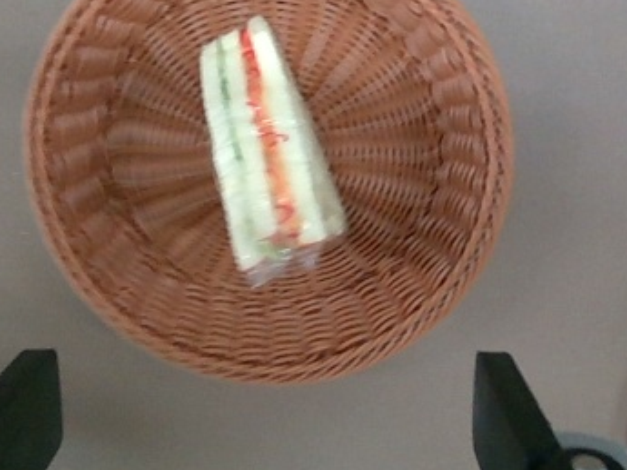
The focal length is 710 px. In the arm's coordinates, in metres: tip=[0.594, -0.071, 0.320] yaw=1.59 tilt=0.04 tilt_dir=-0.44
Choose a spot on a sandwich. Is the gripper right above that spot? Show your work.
Sandwich: at (266, 155)
Spot straight below the gripper: (306, 154)
Offset right in the picture ≈ -0.021 m
Offset up in the picture ≈ -0.001 m
Picture right, in the arm's axes = (cos(yaw), sin(yaw)) = (cos(1.59), sin(1.59)) = (-0.019, 1.000)
Picture up, in the arm's axes = (-sin(yaw), cos(yaw)) = (-1.000, -0.019)
Move = offset right × picture right + offset up × picture up = -0.021 × (-0.019, 1.000) + (-0.001) × (-1.000, -0.019) = (0.001, -0.021) m
Goal = tip + move = (0.594, -0.071) + (0.001, -0.021) = (0.595, -0.092) m
Distance to move = √(0.001² + (-0.021)²) = 0.021 m
Lined up (within 0.02 m)? 0.021 ≥ 0.02, so no
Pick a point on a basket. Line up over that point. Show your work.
Basket: at (104, 218)
Spot straight below the gripper: (306, 154)
Offset right in the picture ≈ -0.136 m
Offset up in the picture ≈ -0.059 m
Picture right, in the arm's axes = (cos(yaw), sin(yaw)) = (cos(1.59), sin(1.59)) = (-0.019, 1.000)
Picture up, in the arm's axes = (-sin(yaw), cos(yaw)) = (-1.000, -0.019)
Move = offset right × picture right + offset up × picture up = -0.136 × (-0.019, 1.000) + (-0.059) × (-1.000, -0.019) = (0.062, -0.135) m
Goal = tip + move = (0.594, -0.071) + (0.062, -0.135) = (0.656, -0.206) m
Distance to move = √(0.062² + (-0.135)²) = 0.149 m
Lined up to begin with (within 0.02 m)? 0.149 ≥ 0.02, so no
